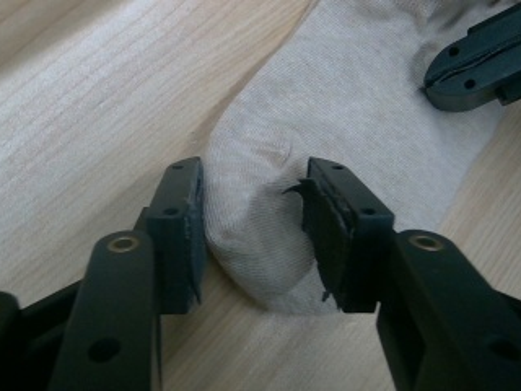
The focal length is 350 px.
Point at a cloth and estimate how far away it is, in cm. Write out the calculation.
Pixel: (334, 105)
Edges: (274, 55), (448, 207)
Size in the image = sqrt((448 - 274)^2 + (207 - 55)^2) = 231 px
Actual size ≈ 8.5 cm
Distance = focal length * actual size / size in the image = 350 * 8.5 / 231 = 12.9 cm
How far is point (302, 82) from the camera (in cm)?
11.6
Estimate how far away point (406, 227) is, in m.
0.115
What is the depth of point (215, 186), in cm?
9.6
